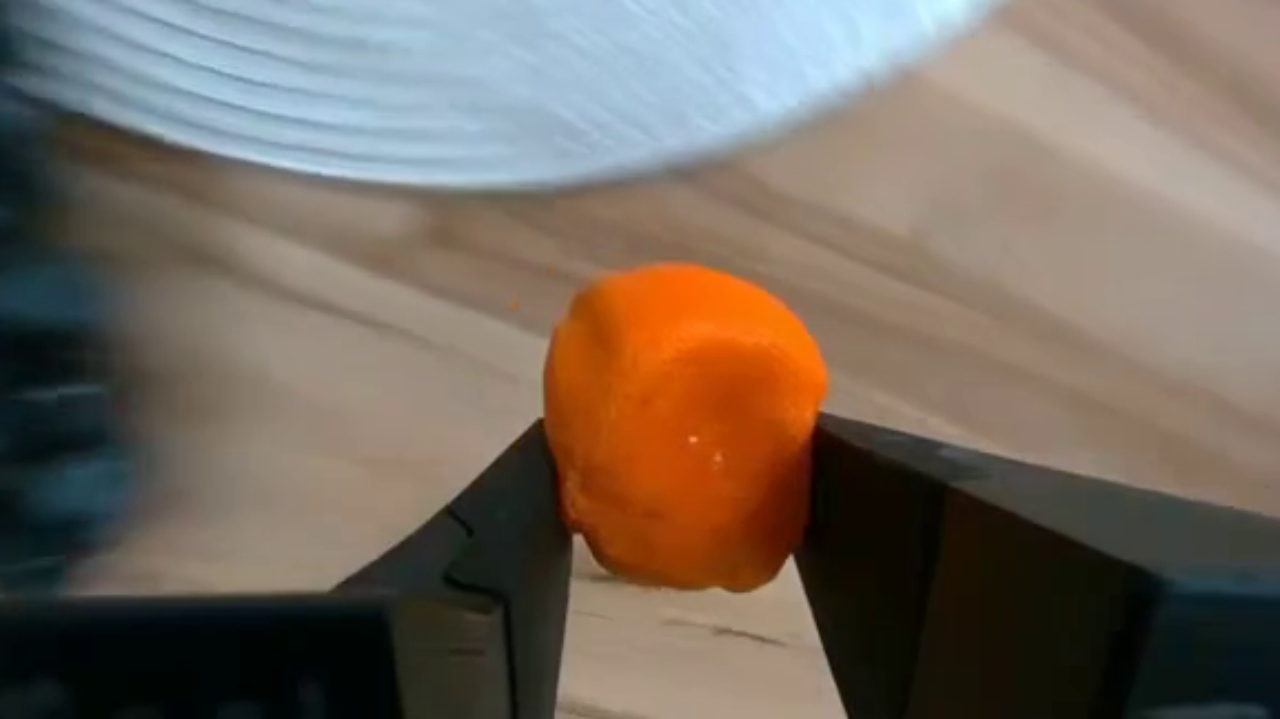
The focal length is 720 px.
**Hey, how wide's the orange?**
Approx. 3.4 centimeters.

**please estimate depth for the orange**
Approx. 8.5 centimeters.

